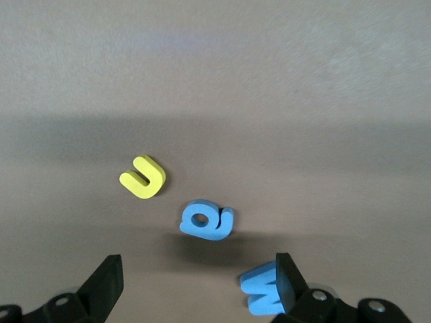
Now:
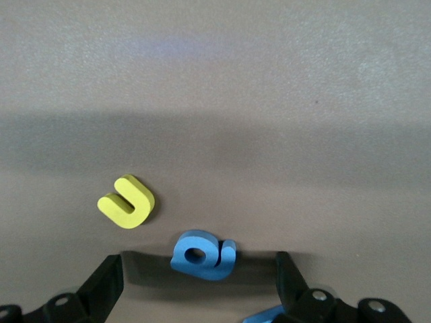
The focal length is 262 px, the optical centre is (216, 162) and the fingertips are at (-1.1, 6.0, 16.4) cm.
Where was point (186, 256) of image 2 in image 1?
[192, 221]
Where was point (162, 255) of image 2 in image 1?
[173, 220]
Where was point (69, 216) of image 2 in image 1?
[94, 190]
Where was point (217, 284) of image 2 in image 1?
[218, 243]
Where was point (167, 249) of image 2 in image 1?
[177, 216]
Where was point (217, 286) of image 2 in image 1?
[218, 244]
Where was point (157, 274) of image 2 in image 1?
[169, 237]
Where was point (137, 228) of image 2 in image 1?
[151, 198]
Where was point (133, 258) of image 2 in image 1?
[148, 224]
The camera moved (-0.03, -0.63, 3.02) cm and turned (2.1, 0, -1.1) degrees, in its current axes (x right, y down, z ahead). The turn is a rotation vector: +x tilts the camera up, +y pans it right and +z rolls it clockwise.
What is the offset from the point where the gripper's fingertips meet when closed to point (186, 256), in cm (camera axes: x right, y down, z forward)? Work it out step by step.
Same point in image 1: (192, 221)
Lens distortion: small
With the camera's turn undone = (192, 221) rotated by (-2.1, 0, 1.1) degrees = (191, 231)
Shift in y = 231 - 256 = -25 px
Pixels from centre = 231 - 162 = 69 px
Depth = (focal length * move down - pixels from centre * move ahead) / shift = (262 * (-0.63) - 69 * 3.02) / (-25) = (-165.06 - 208.38) / (-25) = -373.44 / (-25) = 14.9 cm
Right of the camera = (x - centre x) * depth / focal length = (186 - 216) * 14.9 / 262 = -1.7 cm
Down from the camera = (y - centre y) * depth / focal length = (256 - 162) * 14.9 / 262 = 5.3 cm
From the fingertips = (right, down, depth) - fingertips = (-1.7, 5.3, 14.9) - (-1.1, 6.0, 16.4) = (-0.6, -0.7, -1.5) cm
Is that point where the fingertips would close? yes
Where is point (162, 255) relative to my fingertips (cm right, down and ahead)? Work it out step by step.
Same point in image 1: (173, 220)
Lens distortion: small
With the camera's turn undone = (173, 220) rotated by (-2.1, 0, 1.1) degrees = (171, 229)
Shift in y = 229 - 255 = -26 px
Pixels from centre = 229 - 162 = 67 px
Depth = (focal length * move down - pixels from centre * move ahead) / shift = (262 * (-0.63) - 67 * 3.02) / (-26) = (-165.06 - 202.34) / (-26) = -367.4 / (-26) = 14.1 cm
Right of the camera = (x - centre x) * depth / focal length = (162 - 216) * 14.1 / 262 = -2.9 cm
Down from the camera = (y - centre y) * depth / focal length = (255 - 162) * 14.1 / 262 = 5.0 cm
From the fingertips = (right, down, depth) - fingertips = (-2.9, 5.0, 14.1) - (-1.1, 6.0, 16.4) = (-1.8, -1.0, -2.3) cm
Is that point where the fingertips would close? maybe
